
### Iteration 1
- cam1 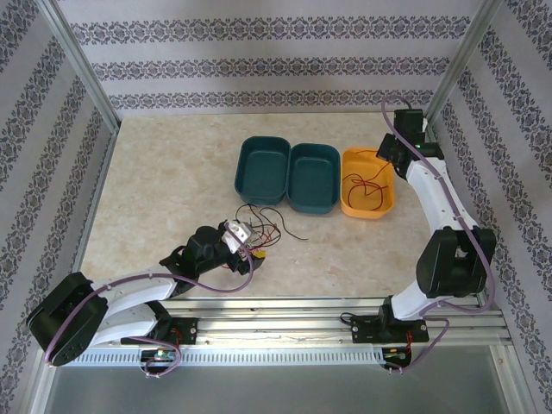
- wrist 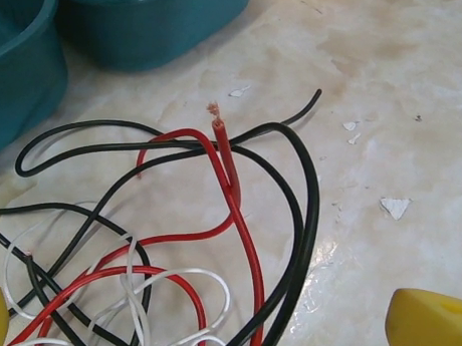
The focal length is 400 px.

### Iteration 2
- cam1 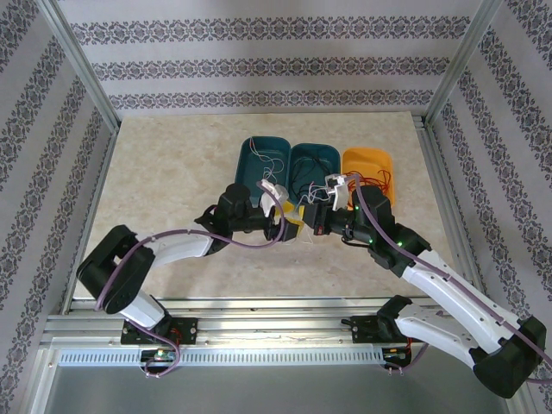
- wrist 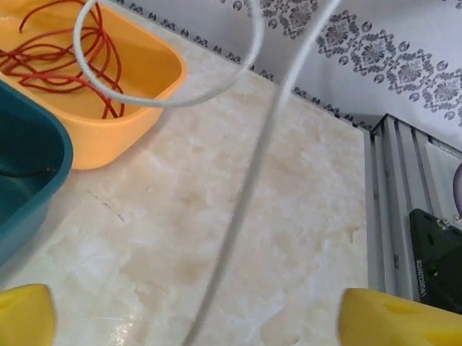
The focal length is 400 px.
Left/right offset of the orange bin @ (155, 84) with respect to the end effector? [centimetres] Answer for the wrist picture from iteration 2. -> Left 4.1 centimeters
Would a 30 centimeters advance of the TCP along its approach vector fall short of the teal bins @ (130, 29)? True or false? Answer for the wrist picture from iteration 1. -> False
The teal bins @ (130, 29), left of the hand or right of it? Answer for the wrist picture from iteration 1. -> Left
